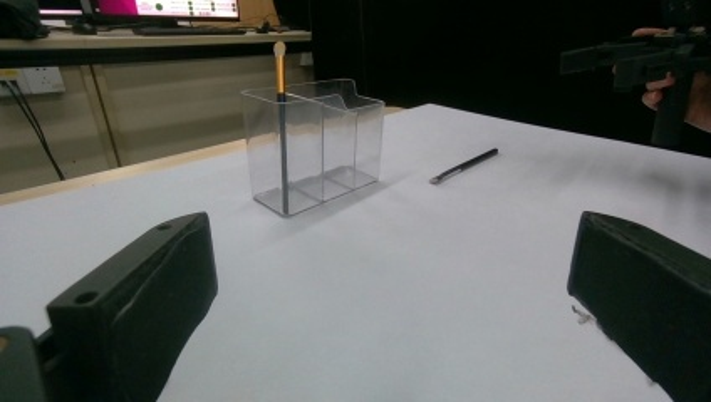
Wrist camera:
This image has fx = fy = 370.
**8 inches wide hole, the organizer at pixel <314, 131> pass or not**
Yes.

